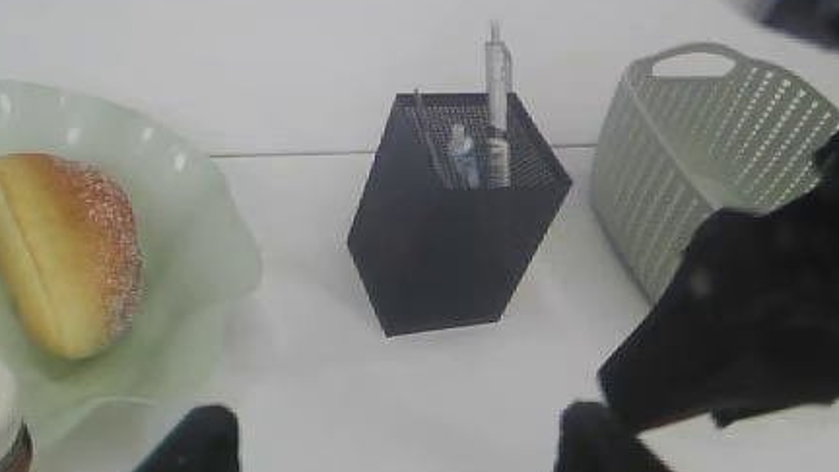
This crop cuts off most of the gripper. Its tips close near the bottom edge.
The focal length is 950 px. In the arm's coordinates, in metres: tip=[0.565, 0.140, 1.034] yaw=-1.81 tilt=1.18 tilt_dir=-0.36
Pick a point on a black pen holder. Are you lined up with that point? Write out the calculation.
Black pen holder: at (443, 251)
Going straight down, the gripper lands: below the picture
Offset right in the picture ≈ 0.086 m
Offset up in the picture ≈ 0.257 m
Picture right, in the arm's axes = (cos(yaw), sin(yaw)) = (cos(-1.81), sin(-1.81)) = (-0.237, -0.972)
Picture up, in the arm's axes = (-sin(yaw), cos(yaw)) = (0.972, -0.237)
Move = offset right × picture right + offset up × picture up = 0.086 × (-0.237, -0.972) + 0.257 × (0.972, -0.237) = (0.229, -0.145) m
Target = tip + move = (0.565, 0.140) + (0.229, -0.145) = (0.794, -0.005) m
Distance to move = √(0.229² + (-0.145)²) = 0.271 m
Lined up (within 0.02 m)? 0.271 ≥ 0.02, so no
